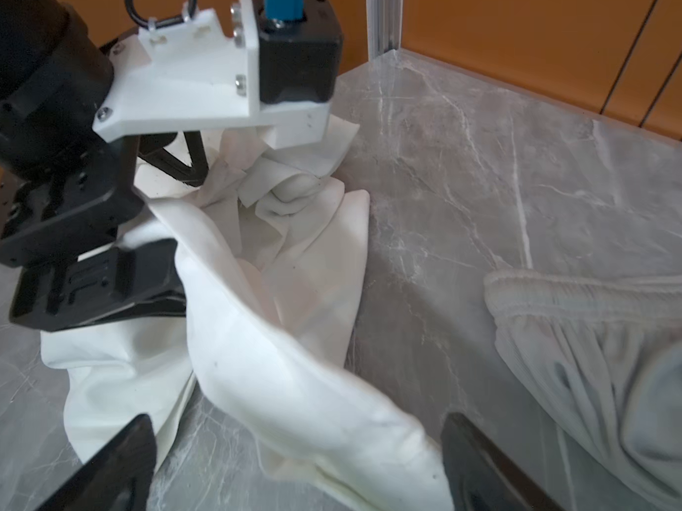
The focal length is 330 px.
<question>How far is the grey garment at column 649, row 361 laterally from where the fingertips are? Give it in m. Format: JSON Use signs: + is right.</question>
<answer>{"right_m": 0.178}</answer>
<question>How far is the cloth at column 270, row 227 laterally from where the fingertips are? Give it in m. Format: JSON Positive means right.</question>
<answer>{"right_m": -0.021}</answer>
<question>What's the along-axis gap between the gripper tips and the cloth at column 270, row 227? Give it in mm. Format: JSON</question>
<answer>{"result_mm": 211}</answer>
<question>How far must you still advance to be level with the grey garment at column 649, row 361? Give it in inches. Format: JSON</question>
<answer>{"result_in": 2.3}</answer>
